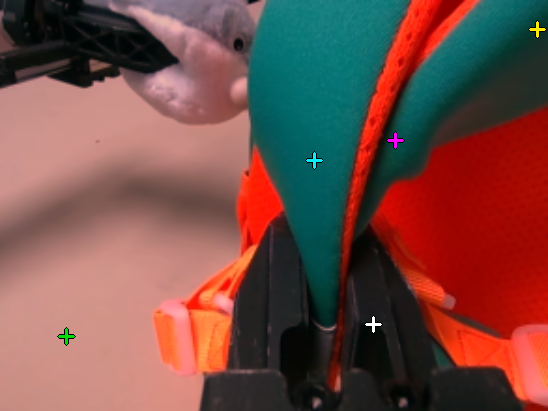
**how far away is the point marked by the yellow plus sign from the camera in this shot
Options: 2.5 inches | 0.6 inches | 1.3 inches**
2.5 inches

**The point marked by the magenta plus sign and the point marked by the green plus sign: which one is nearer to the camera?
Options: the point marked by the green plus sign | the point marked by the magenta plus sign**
the point marked by the magenta plus sign

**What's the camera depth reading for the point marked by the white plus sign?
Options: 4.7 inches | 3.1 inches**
3.1 inches

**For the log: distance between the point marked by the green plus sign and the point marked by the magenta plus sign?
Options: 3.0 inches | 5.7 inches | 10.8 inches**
10.8 inches

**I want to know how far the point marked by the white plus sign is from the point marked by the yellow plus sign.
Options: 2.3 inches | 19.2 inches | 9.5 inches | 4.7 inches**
2.3 inches

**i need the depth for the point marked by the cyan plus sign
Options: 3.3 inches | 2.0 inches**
3.3 inches

